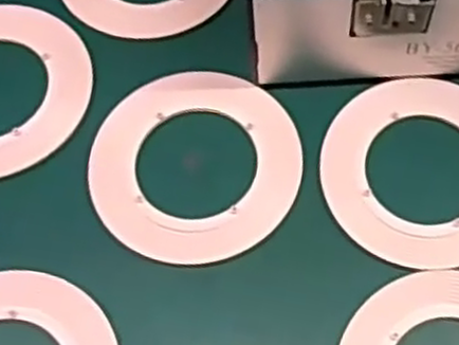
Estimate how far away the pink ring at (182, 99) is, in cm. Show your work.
Opposite edges: (87, 169), (302, 169)
True span ≈ 10.6 cm
Span in the image = 302 - 87 = 215 px
Focal length ≈ 790 px
Distance = focal length · true span / span in the image = 790 · 10.6 / 215 = 38.9 cm
